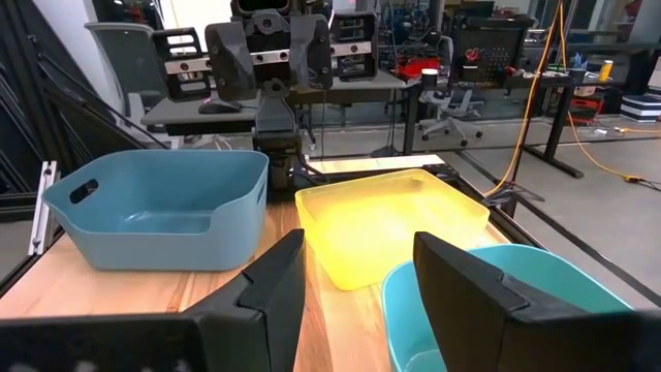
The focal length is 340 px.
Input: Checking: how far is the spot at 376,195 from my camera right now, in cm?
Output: I'd say 63.4 cm.
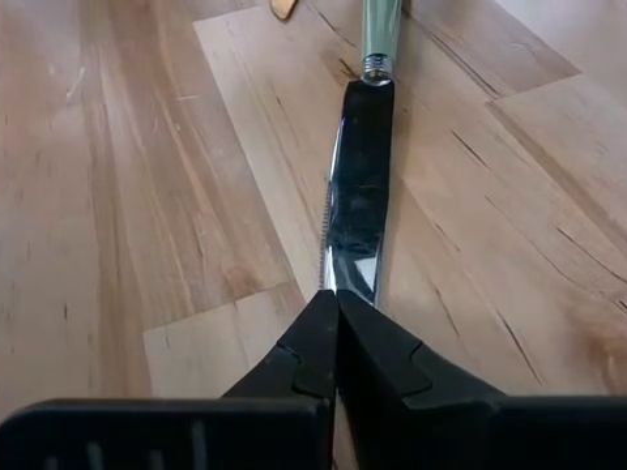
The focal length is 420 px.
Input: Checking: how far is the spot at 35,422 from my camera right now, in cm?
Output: I'd say 3.4 cm.
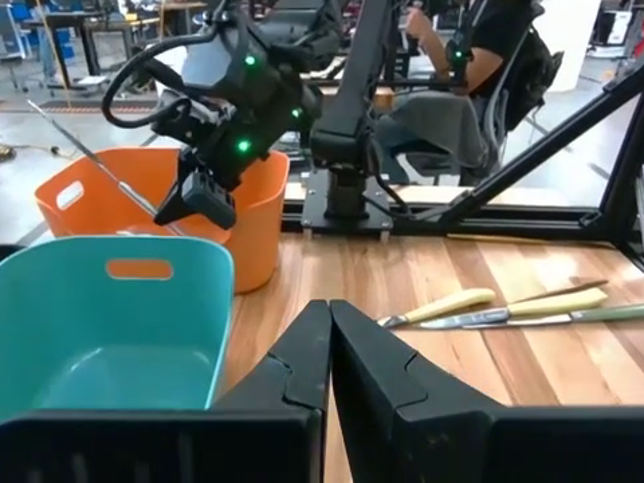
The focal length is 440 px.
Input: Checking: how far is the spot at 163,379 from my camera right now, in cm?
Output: I'd say 37.8 cm.
